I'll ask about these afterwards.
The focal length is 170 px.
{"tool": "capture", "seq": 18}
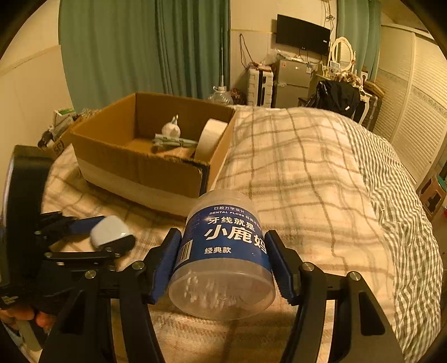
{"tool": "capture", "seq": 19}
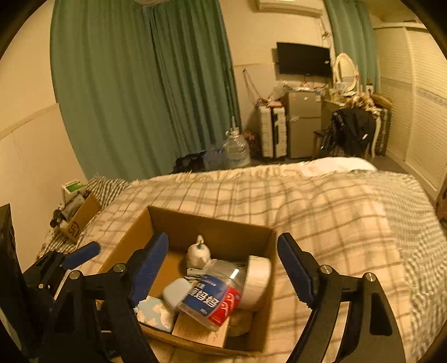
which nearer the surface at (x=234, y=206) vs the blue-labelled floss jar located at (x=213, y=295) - The blue-labelled floss jar located at (x=213, y=295).
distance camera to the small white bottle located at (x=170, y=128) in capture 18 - 11.6 in.
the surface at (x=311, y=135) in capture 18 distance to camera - 11.6 in.
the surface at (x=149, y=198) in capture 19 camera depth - 19.6 in.
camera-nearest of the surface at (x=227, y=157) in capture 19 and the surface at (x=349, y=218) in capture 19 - The surface at (x=349, y=218) in capture 19.
